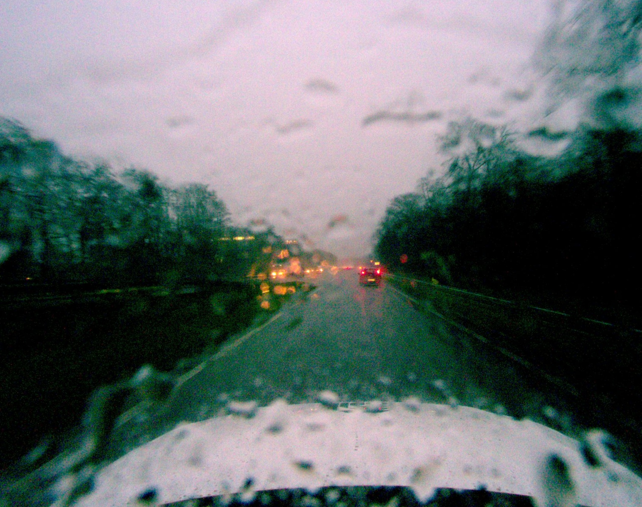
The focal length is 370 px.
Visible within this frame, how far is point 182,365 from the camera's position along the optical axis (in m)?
6.11

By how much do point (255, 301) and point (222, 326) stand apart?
21.2 feet

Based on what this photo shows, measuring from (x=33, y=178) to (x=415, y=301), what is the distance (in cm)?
4438

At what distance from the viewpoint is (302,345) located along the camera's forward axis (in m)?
7.10

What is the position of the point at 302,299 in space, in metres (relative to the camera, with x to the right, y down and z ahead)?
(-0.81, 2.13, 17.46)

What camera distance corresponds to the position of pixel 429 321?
14.5 metres

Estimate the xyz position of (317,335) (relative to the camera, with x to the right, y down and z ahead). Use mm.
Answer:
(-50, 1786, 8146)

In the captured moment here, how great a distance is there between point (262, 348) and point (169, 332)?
3.25 metres

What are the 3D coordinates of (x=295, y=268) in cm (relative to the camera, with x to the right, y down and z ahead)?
(-373, 238, 5882)

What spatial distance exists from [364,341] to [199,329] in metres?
4.46

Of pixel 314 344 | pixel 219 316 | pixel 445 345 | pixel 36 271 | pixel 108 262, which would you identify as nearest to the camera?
pixel 445 345

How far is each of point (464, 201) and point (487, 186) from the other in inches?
347

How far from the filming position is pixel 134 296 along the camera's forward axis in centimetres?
1345

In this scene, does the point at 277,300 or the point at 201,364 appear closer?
the point at 201,364

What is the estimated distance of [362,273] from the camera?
27027 millimetres

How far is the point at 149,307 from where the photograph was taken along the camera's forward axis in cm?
1323

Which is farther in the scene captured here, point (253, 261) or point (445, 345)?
point (253, 261)

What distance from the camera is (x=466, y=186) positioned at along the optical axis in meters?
36.5

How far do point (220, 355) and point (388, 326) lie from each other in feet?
13.6

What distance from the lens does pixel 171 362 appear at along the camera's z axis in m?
6.33

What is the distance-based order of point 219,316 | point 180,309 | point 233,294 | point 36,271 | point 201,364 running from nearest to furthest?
point 201,364, point 219,316, point 180,309, point 233,294, point 36,271

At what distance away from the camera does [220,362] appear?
6.26 metres

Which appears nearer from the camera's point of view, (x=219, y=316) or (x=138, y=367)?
(x=138, y=367)
